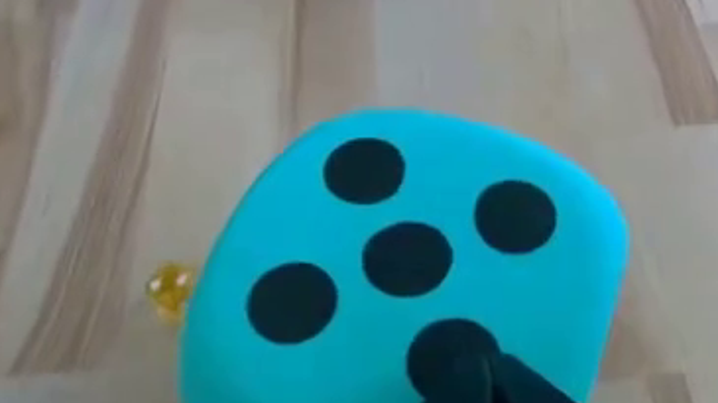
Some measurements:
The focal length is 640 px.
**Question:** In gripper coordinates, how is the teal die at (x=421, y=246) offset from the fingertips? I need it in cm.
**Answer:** left: 1.4cm / up: 1.9cm / forward: 2.4cm

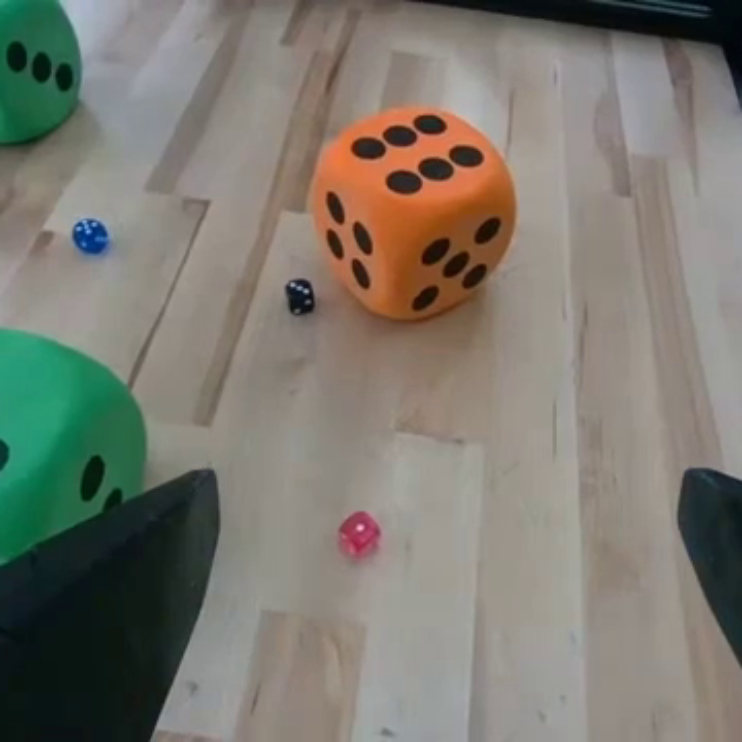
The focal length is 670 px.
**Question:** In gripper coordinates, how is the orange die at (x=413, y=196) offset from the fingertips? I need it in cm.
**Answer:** left: 0.2cm / up: 2.9cm / forward: 21.7cm

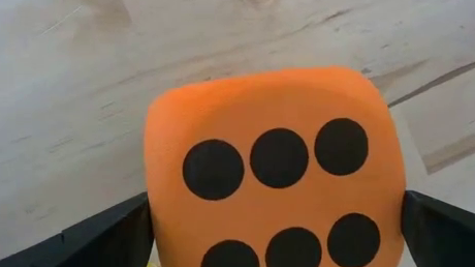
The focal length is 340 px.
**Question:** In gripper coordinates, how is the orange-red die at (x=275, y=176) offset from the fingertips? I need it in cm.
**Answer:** left: 0.3cm / up: 1.4cm / back: 0.9cm

